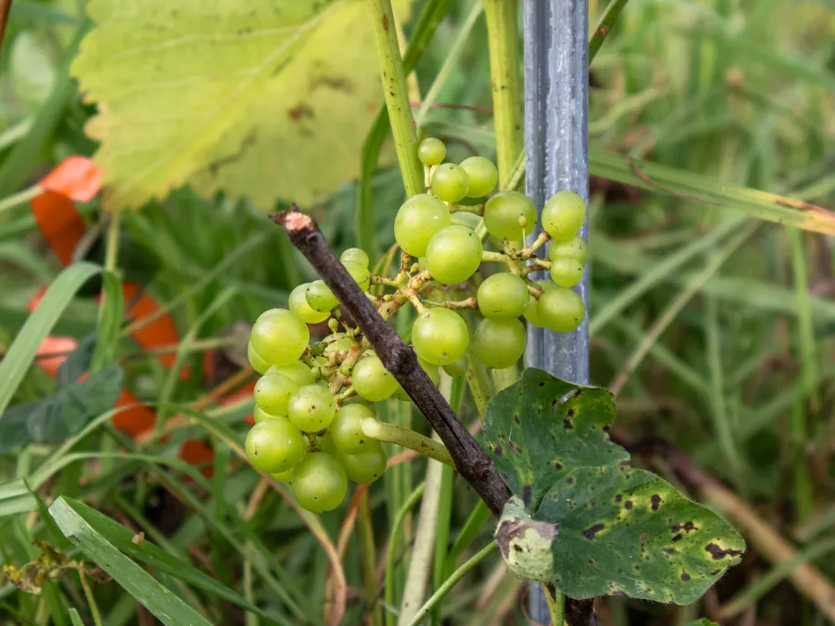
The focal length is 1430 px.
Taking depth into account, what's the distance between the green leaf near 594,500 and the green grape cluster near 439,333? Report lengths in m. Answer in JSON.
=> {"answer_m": 0.05}
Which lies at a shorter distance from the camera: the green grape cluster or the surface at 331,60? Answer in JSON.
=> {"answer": "green grape cluster"}
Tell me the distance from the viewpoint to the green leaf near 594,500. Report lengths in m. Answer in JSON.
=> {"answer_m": 0.32}
